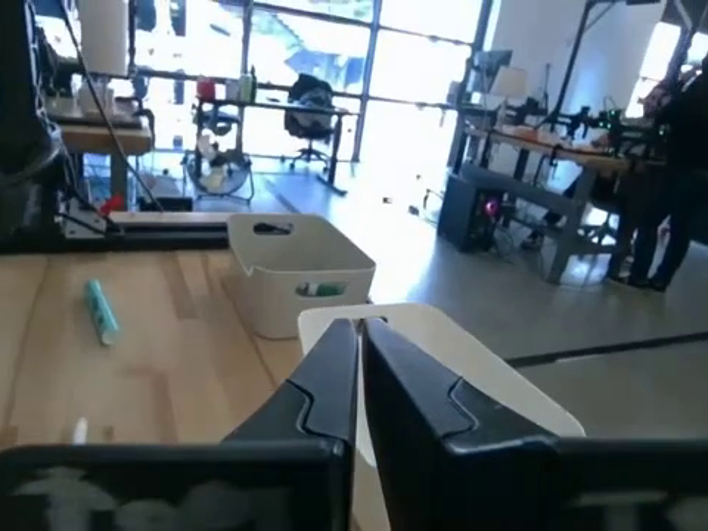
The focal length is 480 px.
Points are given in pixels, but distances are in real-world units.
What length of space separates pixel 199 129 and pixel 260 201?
0.763 meters

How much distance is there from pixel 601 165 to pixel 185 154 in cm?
297.9

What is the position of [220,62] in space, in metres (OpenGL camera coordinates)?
(-1.201, 1.822, -4.228)

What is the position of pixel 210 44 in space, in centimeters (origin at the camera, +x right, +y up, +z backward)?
(-127.7, 195.6, -416.3)

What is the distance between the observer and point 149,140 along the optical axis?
1.618 m

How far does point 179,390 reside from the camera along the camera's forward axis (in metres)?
0.408

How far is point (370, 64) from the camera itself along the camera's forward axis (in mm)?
4806

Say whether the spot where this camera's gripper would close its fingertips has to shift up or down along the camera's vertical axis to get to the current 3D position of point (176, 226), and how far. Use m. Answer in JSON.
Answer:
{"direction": "up", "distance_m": 0.080}

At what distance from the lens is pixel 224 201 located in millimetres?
3598

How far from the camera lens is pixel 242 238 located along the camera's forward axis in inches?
25.06

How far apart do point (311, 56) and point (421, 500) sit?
499.0 cm

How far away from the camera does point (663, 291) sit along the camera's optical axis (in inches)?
132.85

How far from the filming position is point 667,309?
3.087 metres

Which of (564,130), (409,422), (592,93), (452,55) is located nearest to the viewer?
(409,422)

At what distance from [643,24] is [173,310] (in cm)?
486.0

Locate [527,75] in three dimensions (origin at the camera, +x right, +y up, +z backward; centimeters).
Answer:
(132.5, 145.8, -376.8)

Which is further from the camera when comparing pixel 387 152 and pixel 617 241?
pixel 387 152

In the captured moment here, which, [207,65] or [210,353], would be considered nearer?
[210,353]

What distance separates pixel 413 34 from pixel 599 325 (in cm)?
341.1

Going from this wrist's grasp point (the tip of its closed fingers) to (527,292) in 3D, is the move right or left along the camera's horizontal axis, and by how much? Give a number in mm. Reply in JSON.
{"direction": "right", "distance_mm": 1042}

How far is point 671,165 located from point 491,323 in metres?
1.630

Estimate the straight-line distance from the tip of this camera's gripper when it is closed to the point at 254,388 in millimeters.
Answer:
345

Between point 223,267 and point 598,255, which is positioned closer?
point 223,267

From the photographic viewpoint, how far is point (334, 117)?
192.46 inches

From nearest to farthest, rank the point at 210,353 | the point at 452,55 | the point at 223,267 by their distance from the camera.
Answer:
the point at 210,353 → the point at 223,267 → the point at 452,55

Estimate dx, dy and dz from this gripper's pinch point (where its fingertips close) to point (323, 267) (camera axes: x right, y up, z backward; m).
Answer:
(-0.045, 0.015, -0.543)

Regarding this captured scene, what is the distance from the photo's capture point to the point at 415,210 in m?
4.398
